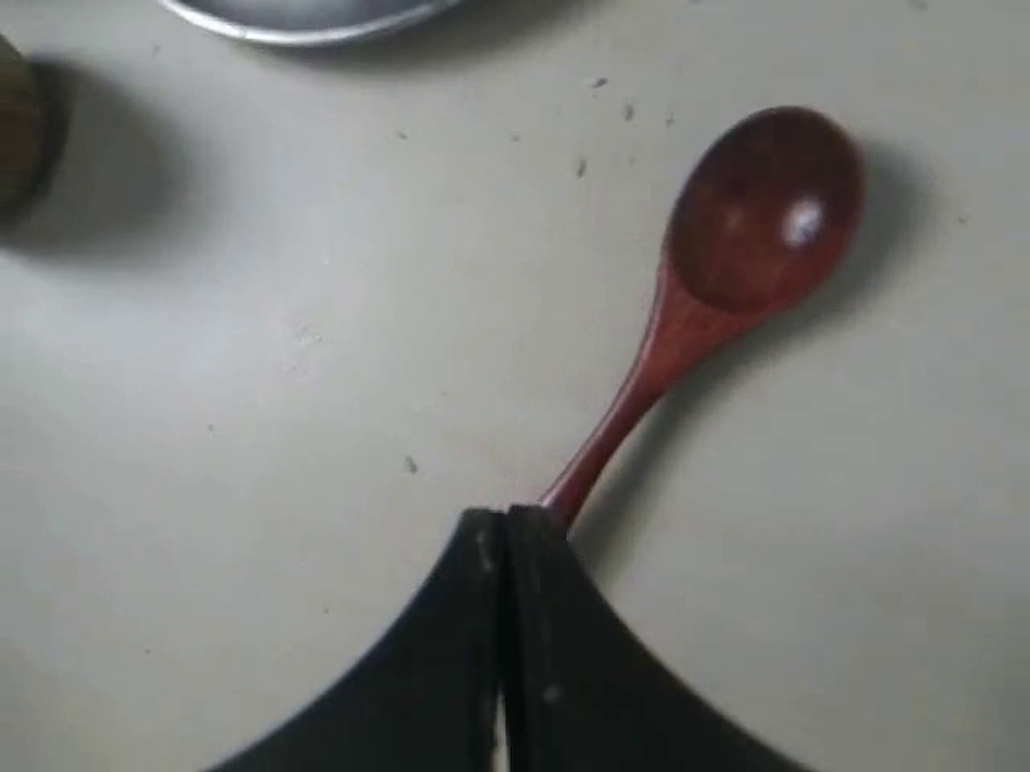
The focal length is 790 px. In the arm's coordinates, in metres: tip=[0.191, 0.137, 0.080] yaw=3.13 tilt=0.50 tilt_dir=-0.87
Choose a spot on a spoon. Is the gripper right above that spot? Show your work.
Spoon: at (766, 213)
Going straight down, the gripper lands at: (621, 482)
Gap right in the picture ≈ 0.034 m
Gap up in the picture ≈ 0.066 m
Picture right, in the arm's axes = (cos(yaw), sin(yaw)) = (cos(3.13), sin(3.13)) = (-1.000, 0.012)
Picture up, in the arm's axes = (-sin(yaw), cos(yaw)) = (-0.012, -1.000)
Move = gap right × picture right + gap up × picture up = 0.034 × (-1.000, 0.012) + 0.066 × (-0.012, -1.000) = (-0.035, -0.066) m
Target = tip + move = (0.191, 0.137) + (-0.035, -0.066) = (0.156, 0.071) m
Distance to move = √((-0.035)² + (-0.066)²) = 0.075 m
Lined up (within 0.02 m)? 0.075 ≥ 0.02, so no
